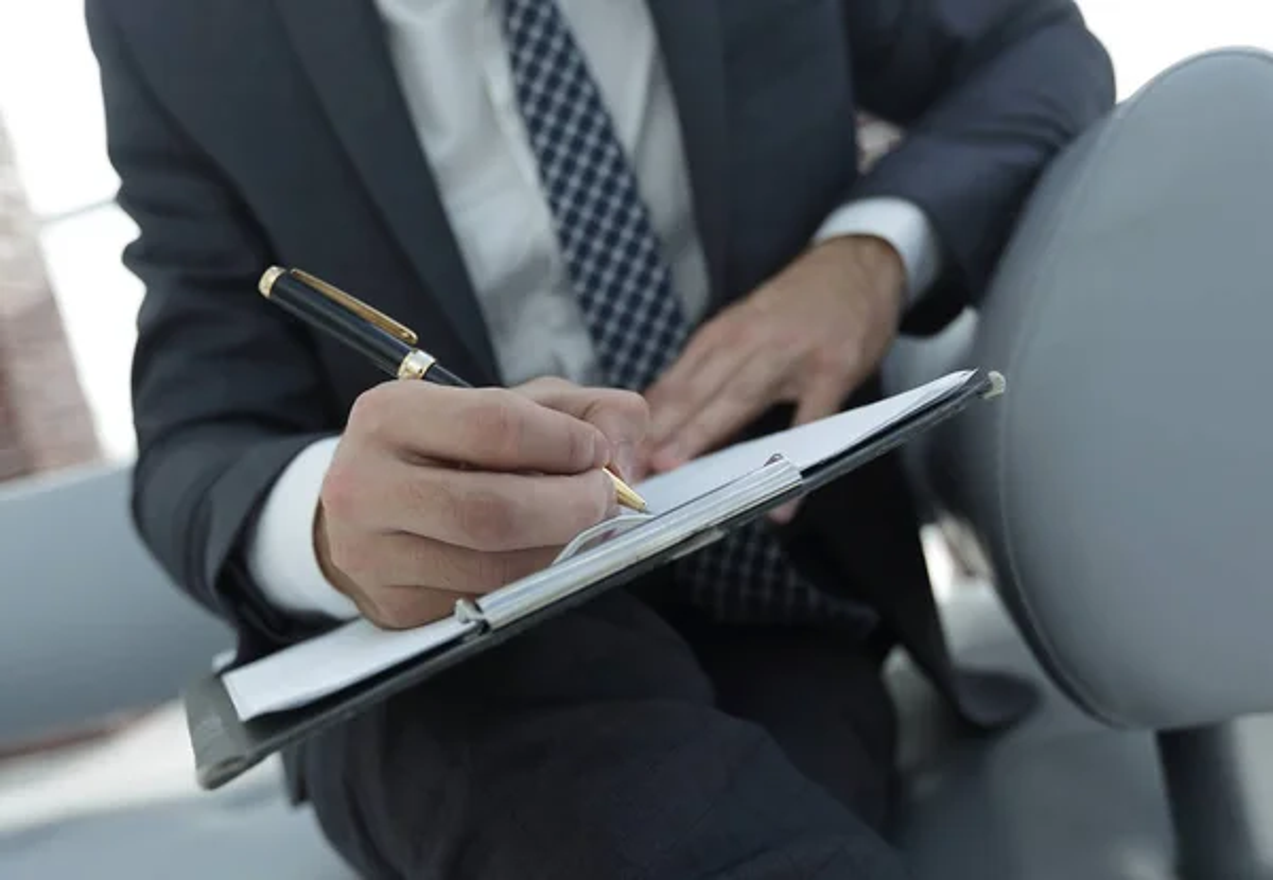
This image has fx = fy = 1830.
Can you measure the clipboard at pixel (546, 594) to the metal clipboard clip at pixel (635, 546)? 2.5 cm
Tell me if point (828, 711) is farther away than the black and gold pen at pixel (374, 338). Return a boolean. true
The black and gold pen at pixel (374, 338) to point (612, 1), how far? 27.6 cm
